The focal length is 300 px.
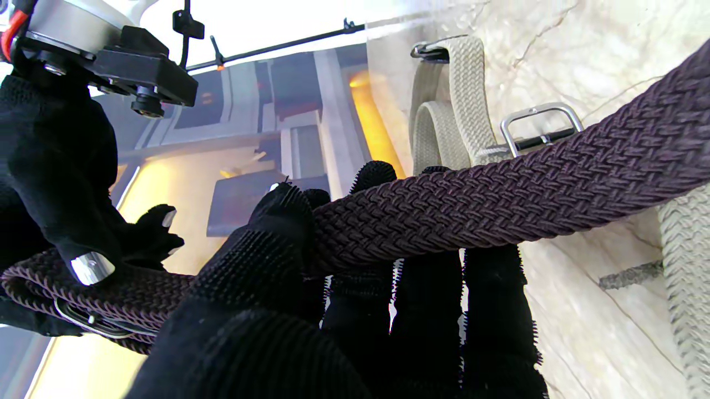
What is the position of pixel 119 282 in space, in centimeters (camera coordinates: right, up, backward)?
(-10.4, -3.3, -13.8)

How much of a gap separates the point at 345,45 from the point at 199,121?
1.736ft

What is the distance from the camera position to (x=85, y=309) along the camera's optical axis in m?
0.136

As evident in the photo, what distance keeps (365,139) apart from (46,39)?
635mm

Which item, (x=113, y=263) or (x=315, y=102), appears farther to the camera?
(x=315, y=102)

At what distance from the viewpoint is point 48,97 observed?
167 millimetres

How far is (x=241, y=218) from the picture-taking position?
24.14 inches

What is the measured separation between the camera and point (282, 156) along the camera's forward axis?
73.7cm

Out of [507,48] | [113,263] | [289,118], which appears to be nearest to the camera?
[113,263]

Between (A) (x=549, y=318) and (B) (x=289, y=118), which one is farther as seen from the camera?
(B) (x=289, y=118)

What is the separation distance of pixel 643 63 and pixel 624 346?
0.161 metres

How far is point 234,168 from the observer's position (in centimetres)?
71.6

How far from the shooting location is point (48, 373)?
43.1cm

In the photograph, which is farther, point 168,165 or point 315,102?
point 315,102

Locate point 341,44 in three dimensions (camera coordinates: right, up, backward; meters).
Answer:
(-0.017, 0.544, -0.993)

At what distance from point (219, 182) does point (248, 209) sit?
12.2cm

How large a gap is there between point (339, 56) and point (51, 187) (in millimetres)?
972

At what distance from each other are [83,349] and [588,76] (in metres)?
0.669

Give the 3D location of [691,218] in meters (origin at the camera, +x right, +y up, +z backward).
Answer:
(0.127, -0.003, -0.109)

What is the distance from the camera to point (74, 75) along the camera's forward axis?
0.179m

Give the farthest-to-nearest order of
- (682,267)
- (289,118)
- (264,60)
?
(264,60) → (289,118) → (682,267)

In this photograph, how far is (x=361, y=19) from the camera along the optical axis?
3.101ft

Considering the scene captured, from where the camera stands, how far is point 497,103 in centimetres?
26.5
